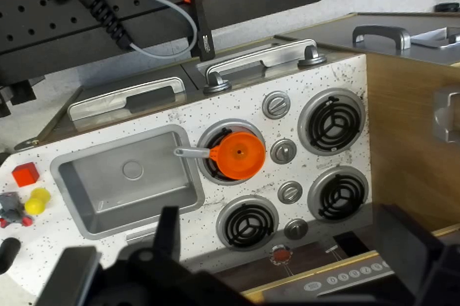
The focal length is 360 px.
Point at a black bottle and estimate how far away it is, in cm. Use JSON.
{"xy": [4, 256], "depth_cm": 63.1}
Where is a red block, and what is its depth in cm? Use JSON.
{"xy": [24, 172], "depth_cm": 60.5}
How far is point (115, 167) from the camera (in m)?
0.726
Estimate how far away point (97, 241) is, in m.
0.710
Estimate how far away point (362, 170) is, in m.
0.742
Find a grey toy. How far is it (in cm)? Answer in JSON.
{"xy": [11, 213], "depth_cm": 62.5}
